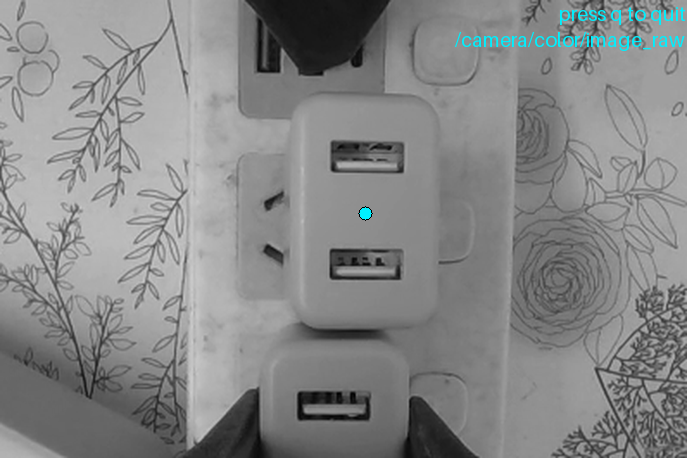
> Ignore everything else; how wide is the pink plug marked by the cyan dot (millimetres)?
That'd be about 25 millimeters.
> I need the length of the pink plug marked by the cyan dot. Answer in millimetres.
It's 39 millimeters long.
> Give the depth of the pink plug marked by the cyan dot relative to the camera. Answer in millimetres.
It's roughly 113 millimeters from the lens.
